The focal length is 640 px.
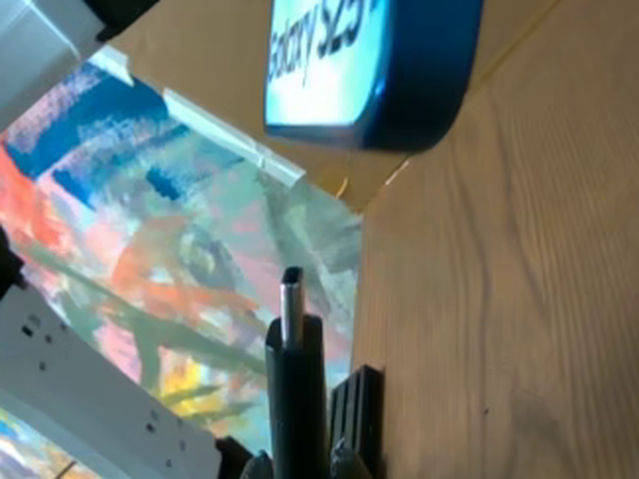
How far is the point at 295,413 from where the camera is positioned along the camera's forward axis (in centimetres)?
8.6

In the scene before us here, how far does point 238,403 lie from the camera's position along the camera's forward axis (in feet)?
4.498

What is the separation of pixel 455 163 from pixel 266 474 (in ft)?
2.368

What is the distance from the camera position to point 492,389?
49.3cm

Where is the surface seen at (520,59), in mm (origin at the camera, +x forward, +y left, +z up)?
(767, -233, 210)

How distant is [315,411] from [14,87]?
0.229 meters

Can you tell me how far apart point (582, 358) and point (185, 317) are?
904mm

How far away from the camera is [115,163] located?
3.330 ft

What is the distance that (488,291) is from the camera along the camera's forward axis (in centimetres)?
57.0

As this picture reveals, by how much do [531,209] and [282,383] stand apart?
1.738ft

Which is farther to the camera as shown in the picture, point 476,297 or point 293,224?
point 293,224

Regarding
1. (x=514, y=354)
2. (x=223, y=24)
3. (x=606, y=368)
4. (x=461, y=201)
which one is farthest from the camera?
(x=223, y=24)

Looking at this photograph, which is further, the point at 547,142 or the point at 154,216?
the point at 154,216

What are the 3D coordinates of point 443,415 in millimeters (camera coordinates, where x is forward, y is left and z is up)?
(532, -103, -147)

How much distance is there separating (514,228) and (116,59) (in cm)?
59.9

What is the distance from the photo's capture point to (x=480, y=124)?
2.529 ft

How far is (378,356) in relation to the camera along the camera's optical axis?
0.691 meters

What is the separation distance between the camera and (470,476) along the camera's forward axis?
1.521 feet

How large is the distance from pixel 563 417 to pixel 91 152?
0.828 metres

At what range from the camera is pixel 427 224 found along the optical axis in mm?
752

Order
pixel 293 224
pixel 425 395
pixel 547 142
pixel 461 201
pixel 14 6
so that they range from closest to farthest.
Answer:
pixel 14 6
pixel 425 395
pixel 547 142
pixel 461 201
pixel 293 224

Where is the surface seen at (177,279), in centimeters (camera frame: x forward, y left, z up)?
(116.1, 26.1, -7.4)

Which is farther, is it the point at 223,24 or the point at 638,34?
the point at 223,24
